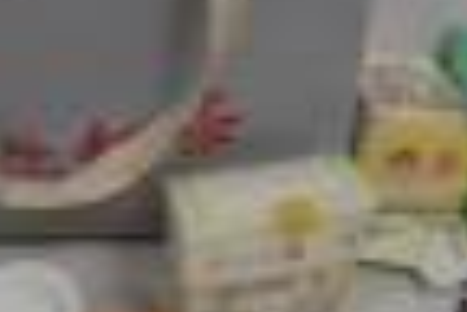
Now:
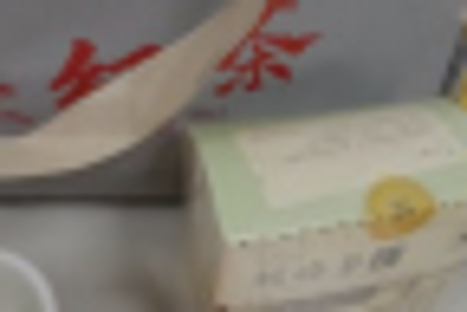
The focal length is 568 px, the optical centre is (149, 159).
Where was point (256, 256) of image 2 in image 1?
[203, 247]
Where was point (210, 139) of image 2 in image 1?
[177, 182]
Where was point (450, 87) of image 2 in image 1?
[356, 143]
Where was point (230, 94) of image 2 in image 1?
[190, 155]
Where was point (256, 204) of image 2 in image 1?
[203, 217]
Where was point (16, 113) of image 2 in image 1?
[53, 169]
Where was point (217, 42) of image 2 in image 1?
[177, 123]
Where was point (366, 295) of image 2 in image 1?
[285, 282]
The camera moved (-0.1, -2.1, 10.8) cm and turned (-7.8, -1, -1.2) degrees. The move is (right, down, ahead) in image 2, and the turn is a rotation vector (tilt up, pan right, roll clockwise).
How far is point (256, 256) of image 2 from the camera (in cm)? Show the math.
Same point in image 1: (203, 247)
Lens distortion: small
Corrected for the turn = (203, 247) rotated by (7.8, 1, 1.2) degrees = (211, 170)
Shift in y = 170 - 256 = -86 px
Pixels from centre = 170 - 159 = 11 px
Depth = (focal length · move down - pixels from centre · move ahead) / shift = (568 · (-2.1) - 11 · 10.8) / (-86) = (-1192.8 - 118.8) / (-86) = -1311.6 / (-86) = 15.3 cm
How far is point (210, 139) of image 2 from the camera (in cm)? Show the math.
Same point in image 1: (177, 182)
Lens distortion: small
Corrected for the turn = (177, 182) rotated by (7.8, 1, 1.2) degrees = (187, 105)
Shift in y = 105 - 139 = -34 px
Pixels from centre = 105 - 159 = -54 px
Depth = (focal length · move down - pixels from centre · move ahead) / shift = (568 · (-2.1) - (-54) · 10.8) / (-34) = (-1192.8 - (-583.2)) / (-34) = -609.6 / (-34) = 17.9 cm
